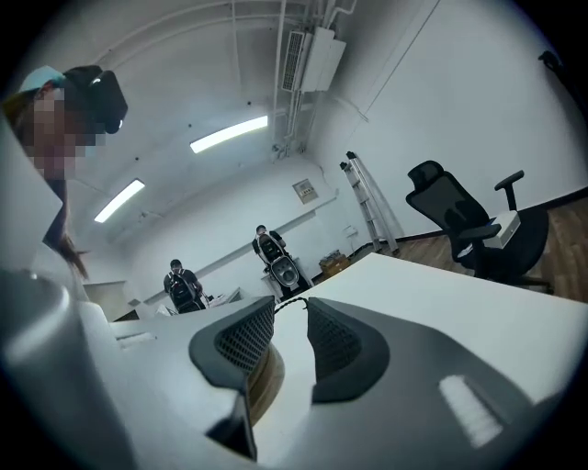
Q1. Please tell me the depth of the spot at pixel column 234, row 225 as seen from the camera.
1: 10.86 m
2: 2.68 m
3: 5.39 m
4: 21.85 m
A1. 2

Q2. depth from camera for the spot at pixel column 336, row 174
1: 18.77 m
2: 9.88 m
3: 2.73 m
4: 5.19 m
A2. 3

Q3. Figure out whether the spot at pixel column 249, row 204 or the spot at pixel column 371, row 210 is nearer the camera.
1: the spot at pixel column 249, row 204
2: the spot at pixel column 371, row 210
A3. 2

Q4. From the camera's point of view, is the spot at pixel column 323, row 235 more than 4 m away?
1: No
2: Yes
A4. 1

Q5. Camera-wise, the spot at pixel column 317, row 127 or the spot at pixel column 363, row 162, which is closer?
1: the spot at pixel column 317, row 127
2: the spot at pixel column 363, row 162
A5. 2

